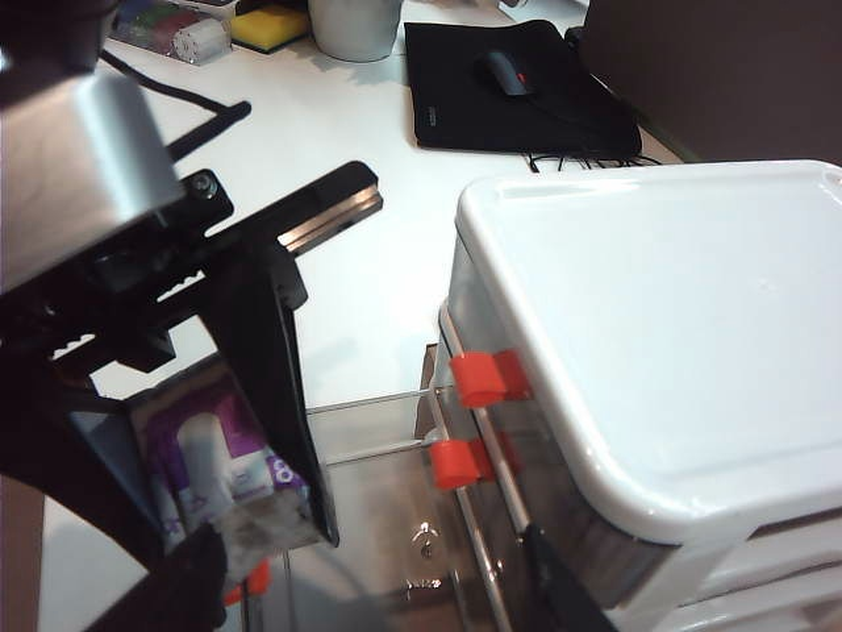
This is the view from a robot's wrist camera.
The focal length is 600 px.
Along the gripper's pointing direction, would the purple-printed pack at (215, 470) lie beyond a 10 cm advance?
A. No B. Yes
A
If I wanted my jaws lined up with the purple-printed pack at (215, 470), how far would I slide sideways?
A. right: 5 cm B. left: 5 cm
B
